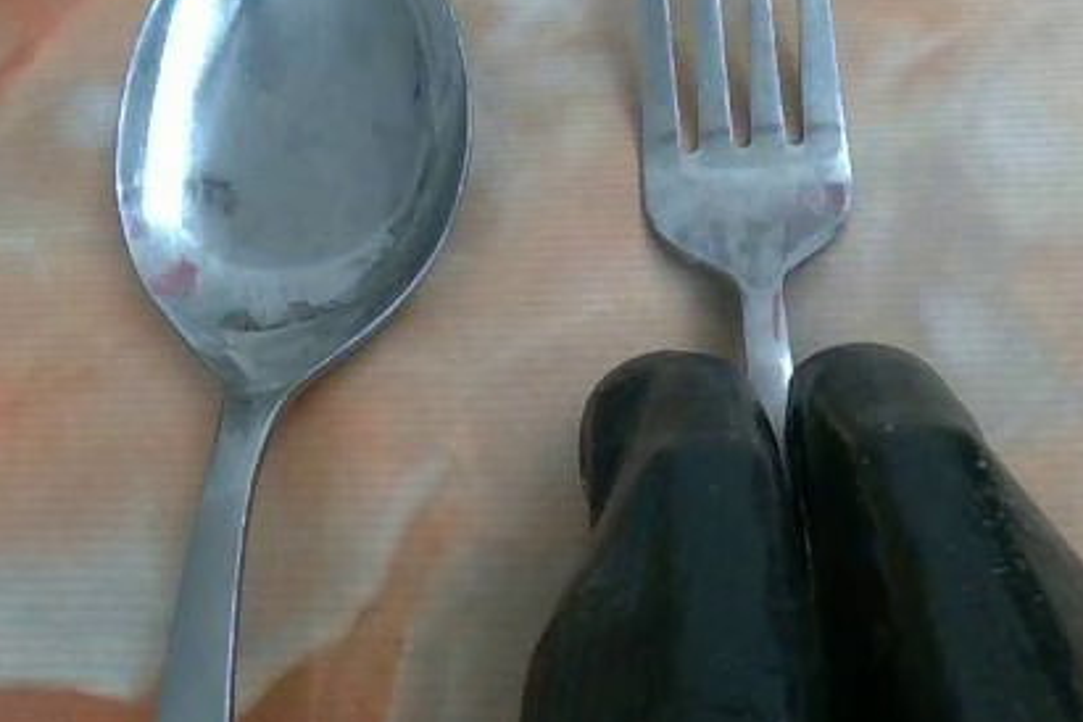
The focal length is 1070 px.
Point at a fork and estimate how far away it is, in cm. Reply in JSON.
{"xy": [749, 209], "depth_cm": 11.8}
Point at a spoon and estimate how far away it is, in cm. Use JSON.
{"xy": [293, 143], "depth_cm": 11.4}
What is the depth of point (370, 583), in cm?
10.3
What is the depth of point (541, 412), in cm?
11.0
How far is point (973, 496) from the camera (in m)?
0.08
